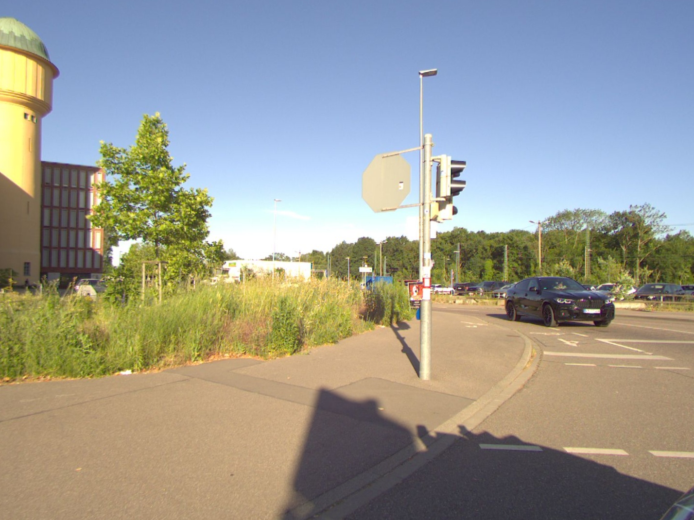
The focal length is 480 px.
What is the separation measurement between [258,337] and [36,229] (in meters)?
74.2

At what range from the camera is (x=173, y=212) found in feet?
48.4

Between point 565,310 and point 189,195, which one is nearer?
point 189,195

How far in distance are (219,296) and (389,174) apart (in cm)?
386

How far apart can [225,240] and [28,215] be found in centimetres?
5669

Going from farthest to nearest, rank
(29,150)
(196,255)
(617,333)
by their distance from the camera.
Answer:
(29,150)
(196,255)
(617,333)

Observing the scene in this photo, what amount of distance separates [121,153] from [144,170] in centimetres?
89

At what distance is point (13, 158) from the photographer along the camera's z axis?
63.8 metres

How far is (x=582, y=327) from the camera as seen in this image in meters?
16.0

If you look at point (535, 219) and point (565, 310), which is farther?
point (535, 219)

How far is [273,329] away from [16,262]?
71.4 m

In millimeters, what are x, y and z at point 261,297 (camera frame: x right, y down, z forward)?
(-2028, 850, 11262)

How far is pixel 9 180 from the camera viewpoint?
63245 millimetres

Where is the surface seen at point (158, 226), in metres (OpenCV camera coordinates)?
(-5.69, -0.96, 14.12)

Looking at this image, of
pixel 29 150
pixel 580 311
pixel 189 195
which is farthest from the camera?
pixel 29 150

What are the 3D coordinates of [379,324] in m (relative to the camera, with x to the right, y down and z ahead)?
(0.86, 1.66, 13.13)

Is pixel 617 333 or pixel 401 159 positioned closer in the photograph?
pixel 401 159

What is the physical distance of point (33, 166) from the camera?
218 feet

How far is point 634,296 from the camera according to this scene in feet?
103

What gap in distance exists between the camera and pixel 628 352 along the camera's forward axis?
10081mm

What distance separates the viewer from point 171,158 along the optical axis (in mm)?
14323

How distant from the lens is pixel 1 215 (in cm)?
6250

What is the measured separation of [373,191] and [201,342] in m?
3.74
